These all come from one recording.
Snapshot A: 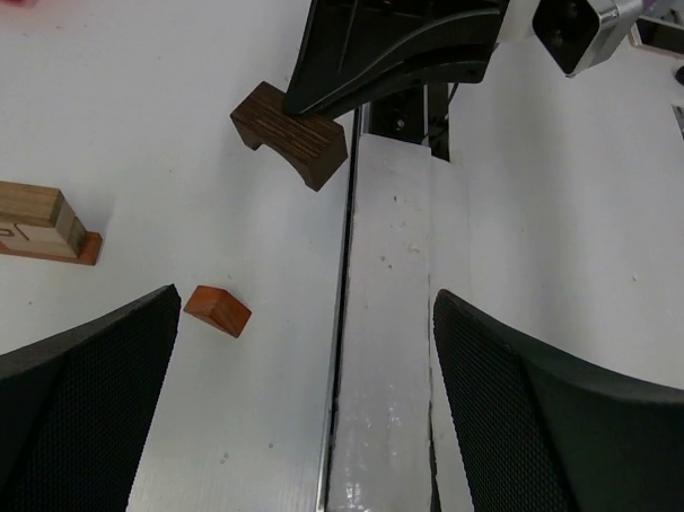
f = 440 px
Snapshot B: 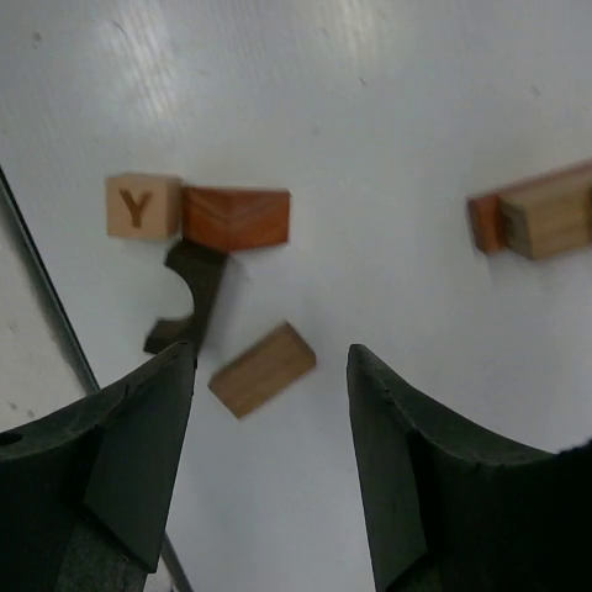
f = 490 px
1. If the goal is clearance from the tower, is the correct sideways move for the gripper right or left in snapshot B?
left
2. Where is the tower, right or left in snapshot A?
left
